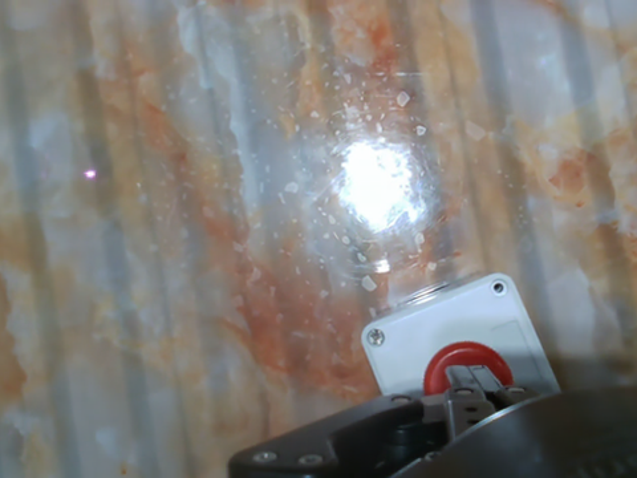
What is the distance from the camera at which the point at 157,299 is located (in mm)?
349

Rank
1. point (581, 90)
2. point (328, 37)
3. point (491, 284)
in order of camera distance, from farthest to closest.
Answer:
1. point (328, 37)
2. point (581, 90)
3. point (491, 284)

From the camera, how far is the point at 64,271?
35.7 centimetres

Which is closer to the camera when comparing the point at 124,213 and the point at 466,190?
the point at 466,190

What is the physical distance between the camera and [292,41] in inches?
13.58

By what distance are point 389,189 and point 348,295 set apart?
6.4cm

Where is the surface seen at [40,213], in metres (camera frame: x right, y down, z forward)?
(-0.159, -0.015, 0.361)

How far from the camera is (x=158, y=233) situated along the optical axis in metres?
0.351

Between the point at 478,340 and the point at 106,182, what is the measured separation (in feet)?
0.749

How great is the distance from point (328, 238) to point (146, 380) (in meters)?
0.130

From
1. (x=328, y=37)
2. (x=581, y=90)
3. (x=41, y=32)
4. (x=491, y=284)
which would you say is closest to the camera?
(x=491, y=284)

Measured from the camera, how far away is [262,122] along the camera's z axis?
345mm

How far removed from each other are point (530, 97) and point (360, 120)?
0.095 m

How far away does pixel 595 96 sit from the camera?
0.319m

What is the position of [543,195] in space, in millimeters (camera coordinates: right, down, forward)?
(123, -24, 320)

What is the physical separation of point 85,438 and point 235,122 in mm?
197

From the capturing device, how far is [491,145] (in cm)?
32.5

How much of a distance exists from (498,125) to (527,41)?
49mm

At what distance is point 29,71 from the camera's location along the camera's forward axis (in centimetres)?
36.7

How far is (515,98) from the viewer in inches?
12.78

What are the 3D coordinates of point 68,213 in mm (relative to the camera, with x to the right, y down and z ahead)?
(-143, -15, 359)

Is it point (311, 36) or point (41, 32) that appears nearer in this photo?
point (311, 36)

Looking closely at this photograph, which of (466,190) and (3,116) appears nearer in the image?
(466,190)
